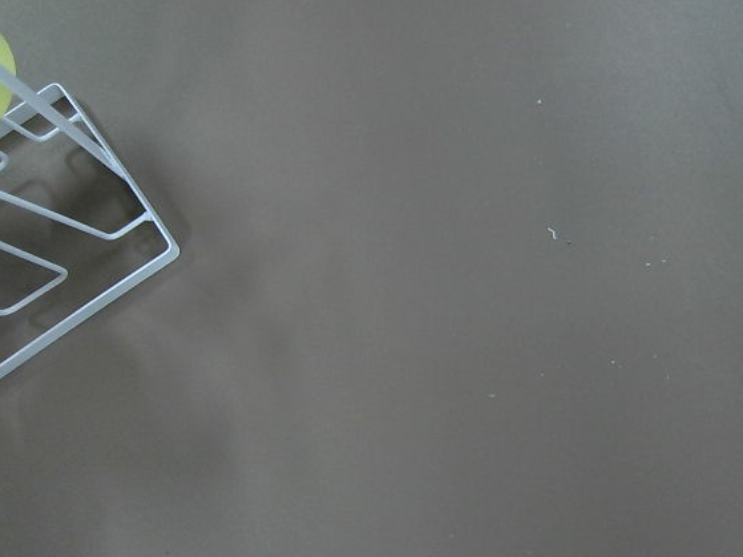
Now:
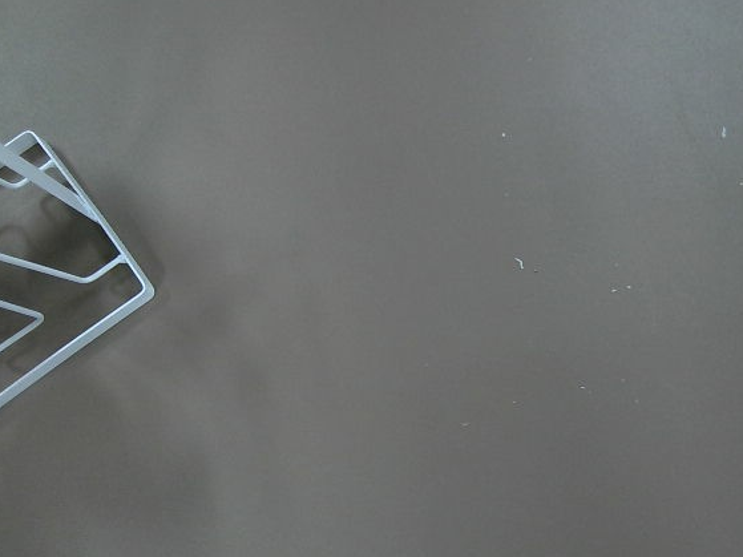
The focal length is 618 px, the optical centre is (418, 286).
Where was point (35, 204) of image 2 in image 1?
[60, 158]
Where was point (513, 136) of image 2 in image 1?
[549, 103]
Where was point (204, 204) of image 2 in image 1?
[231, 163]
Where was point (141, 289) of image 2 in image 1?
[166, 248]
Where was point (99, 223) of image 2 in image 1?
[124, 179]
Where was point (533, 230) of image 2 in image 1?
[567, 200]
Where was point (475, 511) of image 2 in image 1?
[500, 483]
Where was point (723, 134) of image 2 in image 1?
out of view
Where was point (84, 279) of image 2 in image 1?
[108, 236]
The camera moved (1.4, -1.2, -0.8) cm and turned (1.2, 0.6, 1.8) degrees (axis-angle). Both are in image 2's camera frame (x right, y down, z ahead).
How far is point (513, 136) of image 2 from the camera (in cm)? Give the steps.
In image 1: (549, 103)
Lens distortion: small
Without the rotation = (549, 103) rotated by (-1.2, -0.6, -1.8) degrees = (536, 113)
Disparity in x = 536 - 513 = 23 px
Pixels from centre = 536 - 418 = 118 px
Depth = (focal length × move right - pixels from centre × move ahead) / disparity = (618 × 1.4 - 118 × (-0.8)) / 23 = (865.2 - (-94.4)) / 23 = 959.6 / 23 = 41.7 cm
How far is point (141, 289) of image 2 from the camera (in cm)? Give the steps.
In image 1: (166, 248)
Lens distortion: small
Without the rotation = (166, 248) rotated by (-1.2, -0.6, -1.8) degrees = (158, 269)
Disparity in y = 269 - 289 = -20 px
Pixels from centre = 269 - 286 = -17 px
Depth = (focal length × move down - pixels from centre × move ahead) / disparity = (618 × (-1.2) - (-17) × (-0.8)) / (-20) = (-741.6 - 13.6) / (-20) = -755.2 / (-20) = 37.8 cm
